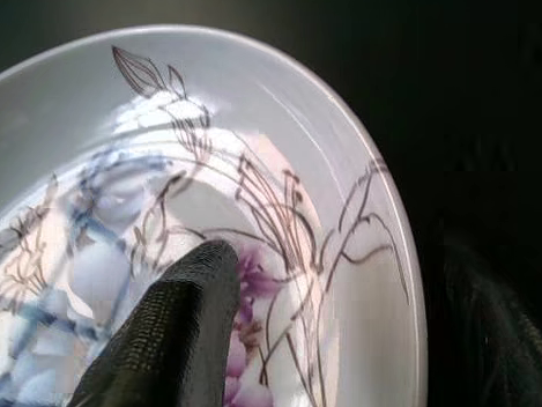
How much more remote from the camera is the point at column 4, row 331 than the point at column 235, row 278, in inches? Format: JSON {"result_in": 2.0}
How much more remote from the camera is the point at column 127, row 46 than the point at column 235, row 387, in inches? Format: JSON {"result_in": 1.7}
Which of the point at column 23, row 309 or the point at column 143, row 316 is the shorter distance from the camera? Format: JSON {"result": "point at column 143, row 316"}
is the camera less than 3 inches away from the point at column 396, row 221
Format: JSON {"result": false}
